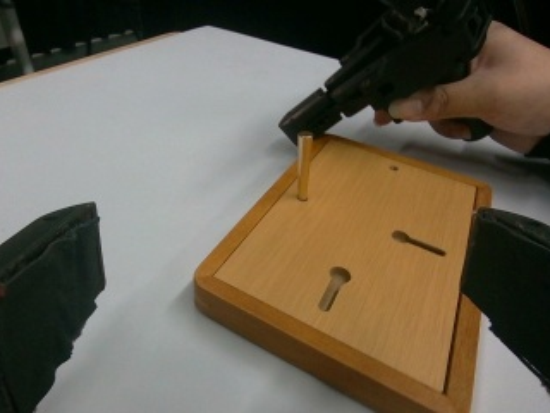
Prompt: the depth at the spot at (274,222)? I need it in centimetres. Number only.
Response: 20.5

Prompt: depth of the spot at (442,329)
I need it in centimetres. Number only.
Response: 16.2

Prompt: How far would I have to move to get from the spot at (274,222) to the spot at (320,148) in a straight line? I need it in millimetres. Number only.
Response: 90

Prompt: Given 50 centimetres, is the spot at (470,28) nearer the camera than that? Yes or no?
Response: Yes

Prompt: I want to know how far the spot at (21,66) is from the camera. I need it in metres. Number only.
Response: 1.434

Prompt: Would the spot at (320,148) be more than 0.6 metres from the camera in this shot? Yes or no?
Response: No

